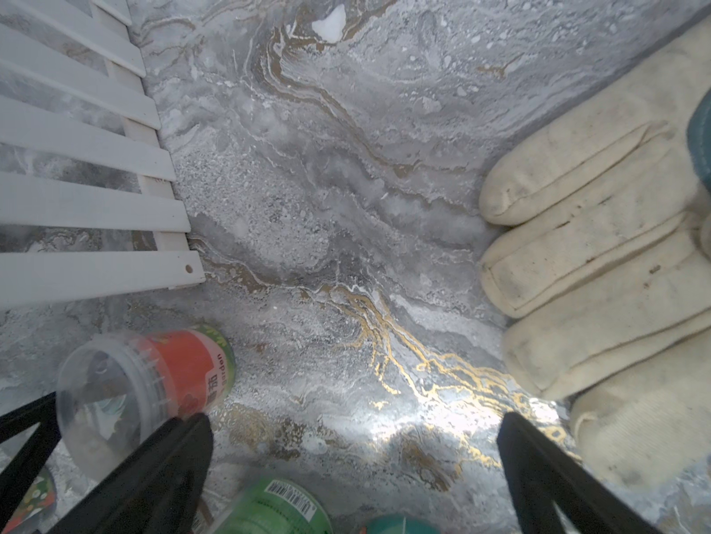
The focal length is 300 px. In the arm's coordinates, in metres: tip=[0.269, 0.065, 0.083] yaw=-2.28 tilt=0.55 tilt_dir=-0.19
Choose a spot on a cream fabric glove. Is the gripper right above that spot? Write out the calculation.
Cream fabric glove: pixel (664, 295)
Spot straight below the gripper: (400, 359)
Error right in the picture ~ 0.111 m
Error up in the picture ~ 0.038 m
Picture right, in the arm's axes = (cos(yaw), sin(yaw)) = (cos(-2.28), sin(-2.28)) = (-0.651, -0.759)
Picture up, in the arm's axes = (-sin(yaw), cos(yaw)) = (0.759, -0.651)
Move = error right * picture right + error up * picture up = 0.111 * (-0.651, -0.759) + 0.038 * (0.759, -0.651) = (-0.043, -0.109) m
Target = tip + move = (0.269, 0.065) + (-0.043, -0.109) = (0.226, -0.044) m
Distance to move = sqrt((-0.043)**2 + (-0.109)**2) = 0.117 m
Lined up (within 0.02 m)? 0.117 >= 0.02, so no
